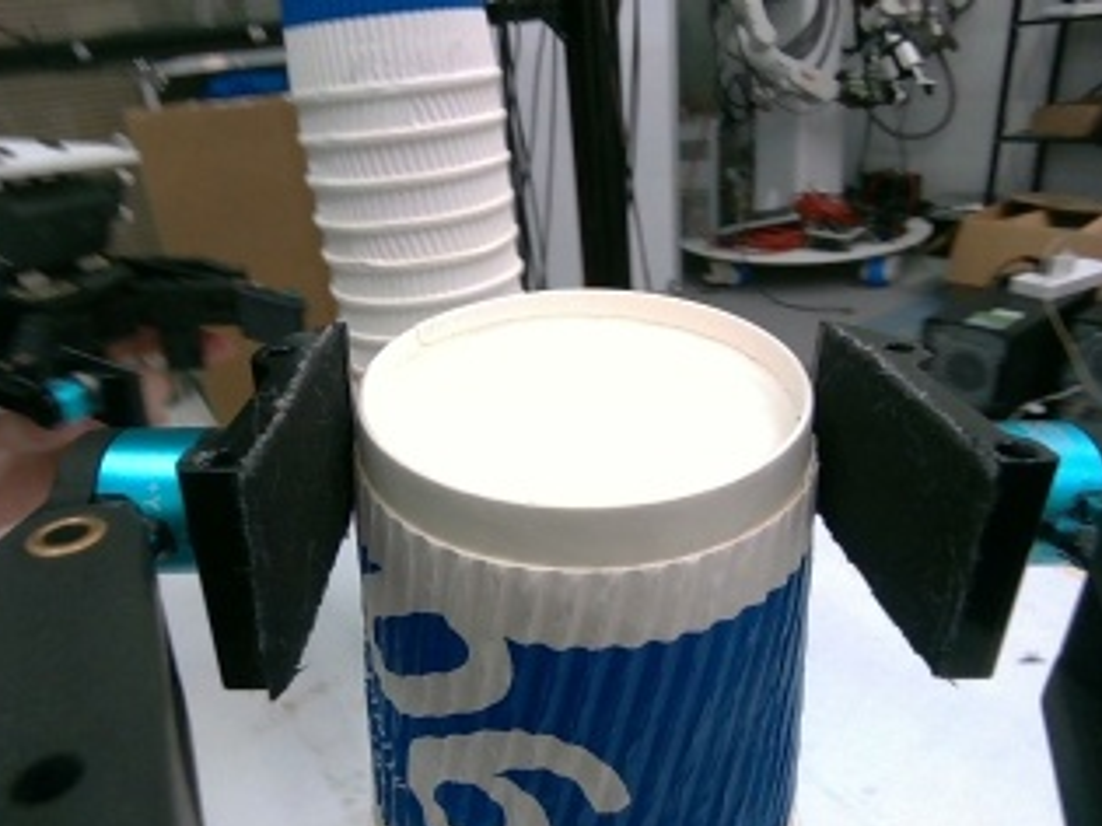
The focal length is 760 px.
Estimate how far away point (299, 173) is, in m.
1.878
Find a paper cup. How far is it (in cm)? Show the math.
Location: (585, 453)
Endpoints: (365, 565), (806, 565)
Apparent size = 806 − 365 = 441 px
Actual size ≈ 5.3 cm
Depth = focal length × actual size ÷ apparent size = 760 × 5.3 ÷ 441 = 9.1 cm
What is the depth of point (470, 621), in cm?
8.2
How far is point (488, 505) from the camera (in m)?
0.077
